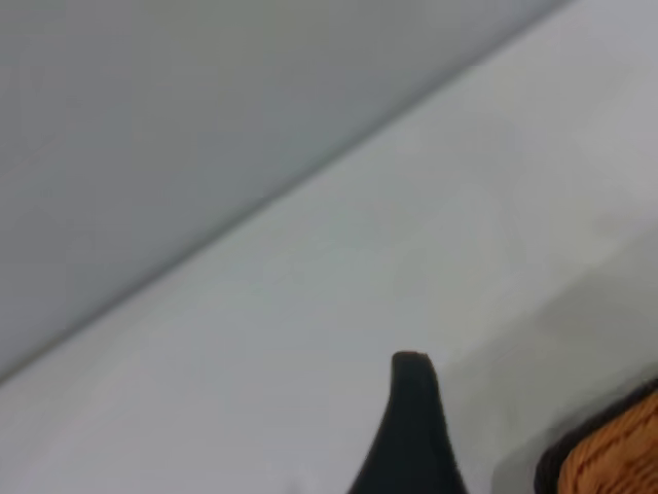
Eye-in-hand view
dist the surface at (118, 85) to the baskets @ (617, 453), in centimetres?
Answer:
45.1 centimetres
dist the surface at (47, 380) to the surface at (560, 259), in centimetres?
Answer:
47.1 centimetres
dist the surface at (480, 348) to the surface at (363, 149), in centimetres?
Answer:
23.3 centimetres
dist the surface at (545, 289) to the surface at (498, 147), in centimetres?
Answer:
15.7 centimetres
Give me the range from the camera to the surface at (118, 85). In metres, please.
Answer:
0.469 metres
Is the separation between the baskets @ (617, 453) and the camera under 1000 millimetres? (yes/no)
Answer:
yes
